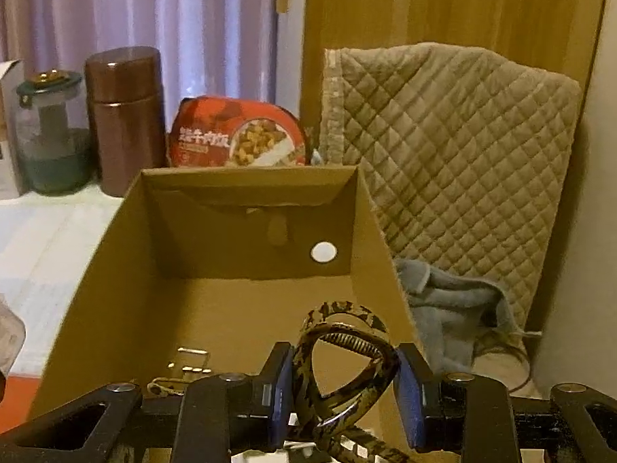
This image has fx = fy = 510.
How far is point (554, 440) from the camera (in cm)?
8.2
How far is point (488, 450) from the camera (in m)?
0.069
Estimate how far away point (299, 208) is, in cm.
49.2
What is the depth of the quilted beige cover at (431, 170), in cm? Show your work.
Real span ≈ 33.9 cm
Endpoints: (410, 258), (462, 47)
Span in the image = √((462 - 410)² + (258 - 47)²) = 217 px
Depth = focal length · real span / span in the image = 510 · 33.9 / 217 = 79.7 cm
